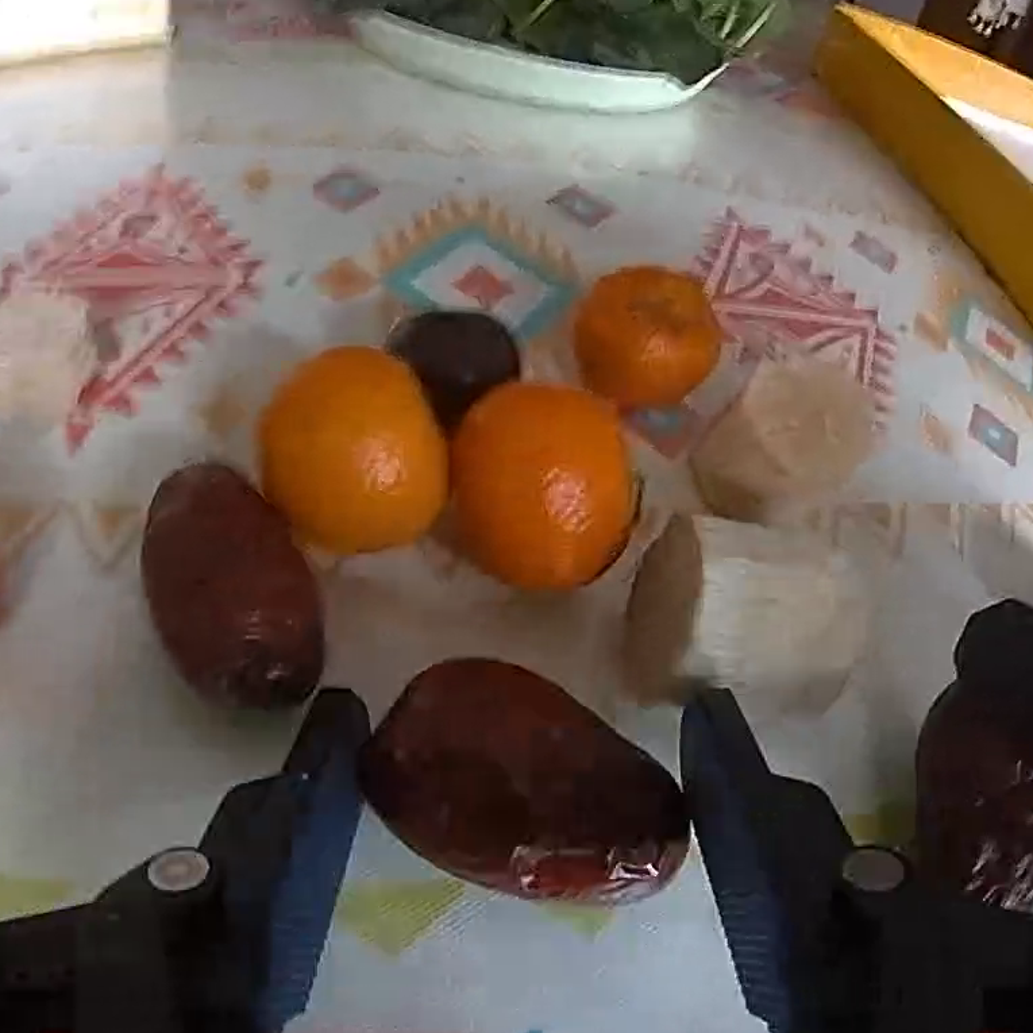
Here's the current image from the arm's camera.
> If something struck the orange at (353, 451) on its right as seen in the photo, would the orange at (353, 451) move toward the middle or the edge of the frame?
1: the edge
2: the middle
1: the edge
> Which way should the camera turn, left or right, for the orange at (353, 451) to leave the frame before whatever is at the centre of the current view does?
1: left
2: right
2: right
